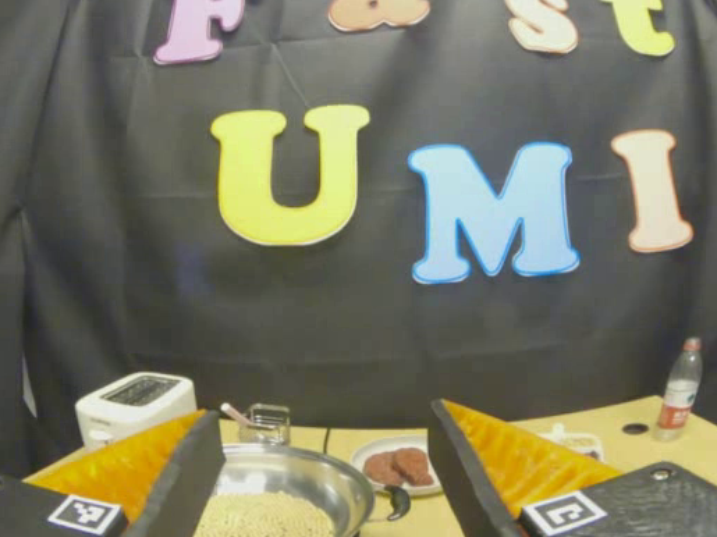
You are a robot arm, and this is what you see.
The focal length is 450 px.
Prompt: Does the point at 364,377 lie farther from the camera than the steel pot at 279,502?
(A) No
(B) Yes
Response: (B) Yes

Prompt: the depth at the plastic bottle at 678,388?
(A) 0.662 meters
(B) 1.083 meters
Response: (A) 0.662 meters

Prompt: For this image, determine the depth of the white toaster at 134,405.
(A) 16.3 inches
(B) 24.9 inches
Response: (B) 24.9 inches

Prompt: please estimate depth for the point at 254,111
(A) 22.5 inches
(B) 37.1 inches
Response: (B) 37.1 inches

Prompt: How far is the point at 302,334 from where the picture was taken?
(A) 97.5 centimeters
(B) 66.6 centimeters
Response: (A) 97.5 centimeters

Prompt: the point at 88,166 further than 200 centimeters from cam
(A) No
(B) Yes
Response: (A) No

